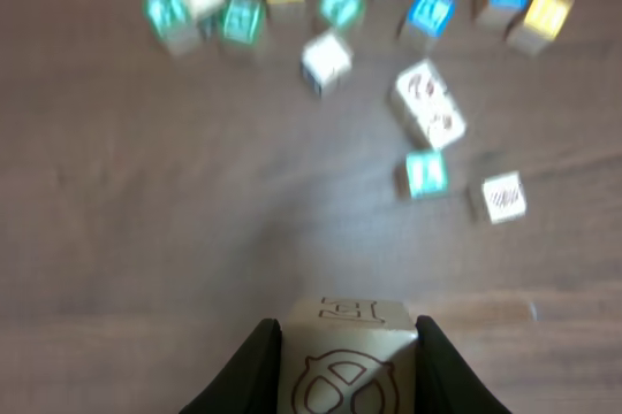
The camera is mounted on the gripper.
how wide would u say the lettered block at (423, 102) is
roughly 0.043 meters

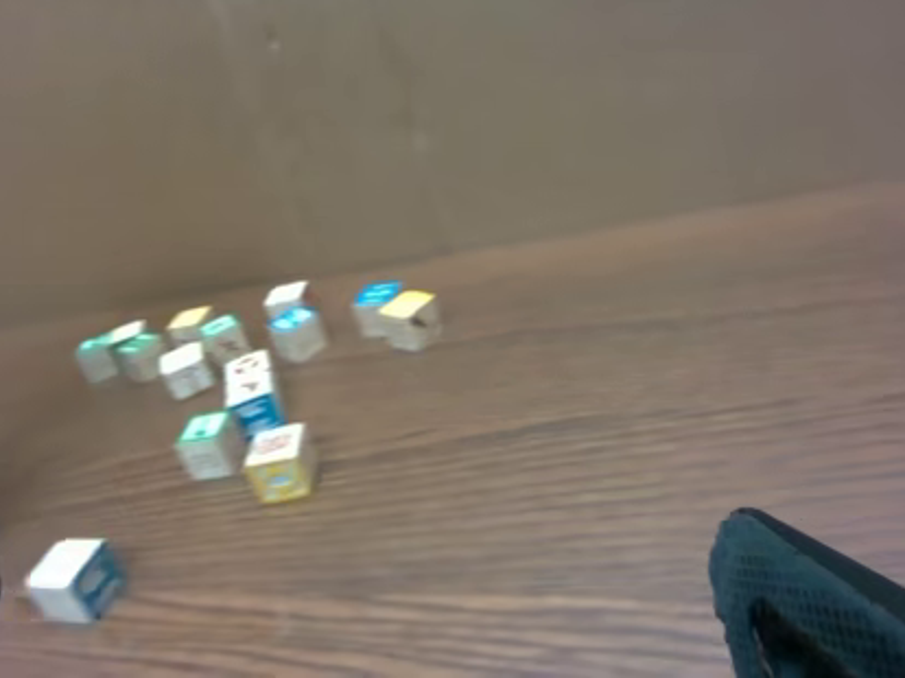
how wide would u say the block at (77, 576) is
roughly 0.045 meters

